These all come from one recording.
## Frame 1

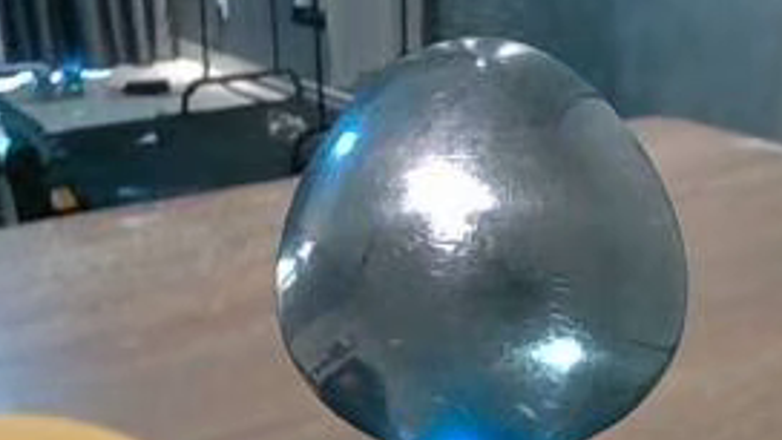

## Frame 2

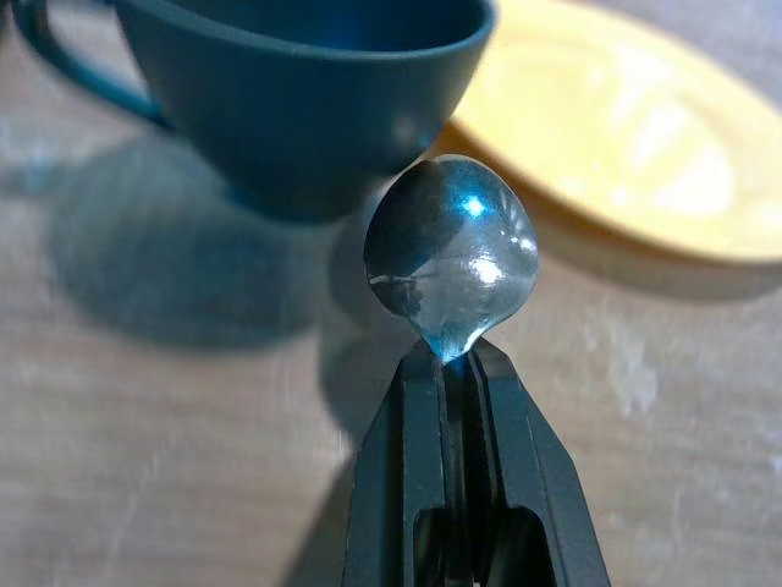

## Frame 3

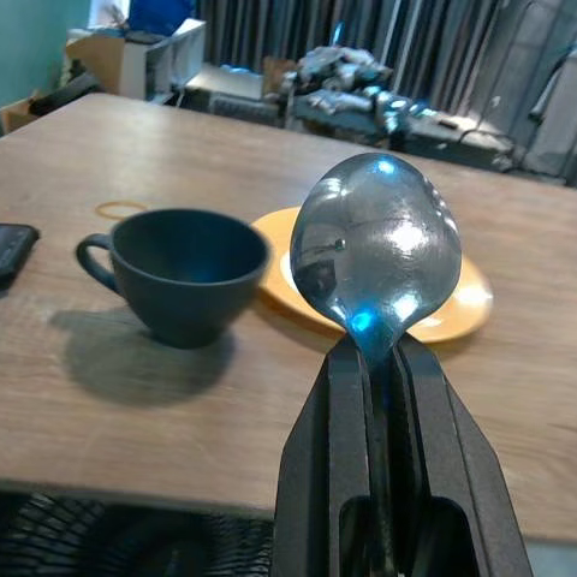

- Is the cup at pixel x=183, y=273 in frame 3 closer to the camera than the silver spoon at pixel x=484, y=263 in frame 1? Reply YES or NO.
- NO
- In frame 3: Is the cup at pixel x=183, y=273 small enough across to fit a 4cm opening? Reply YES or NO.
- NO
